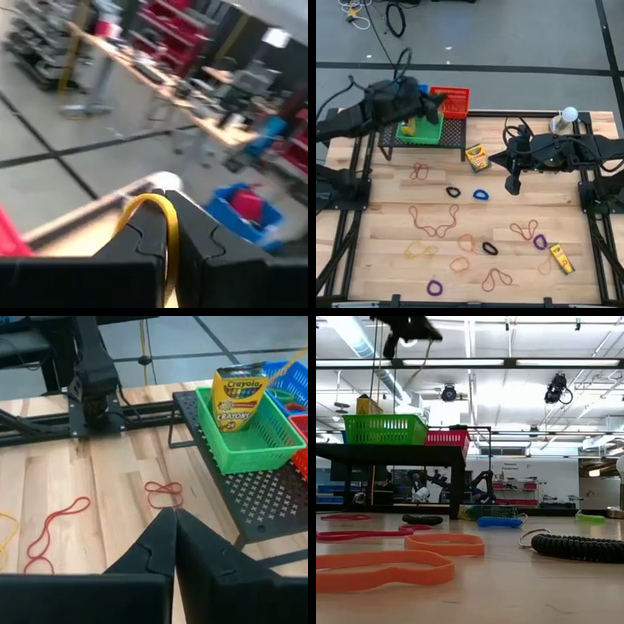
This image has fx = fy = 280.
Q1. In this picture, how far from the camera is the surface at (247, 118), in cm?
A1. The surface at (247, 118) is at a depth of 233cm.

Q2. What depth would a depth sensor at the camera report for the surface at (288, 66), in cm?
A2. The surface at (288, 66) is at a depth of 419cm.

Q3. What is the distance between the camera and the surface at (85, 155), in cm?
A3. The camera sees the surface at (85, 155) at a depth of 231cm.

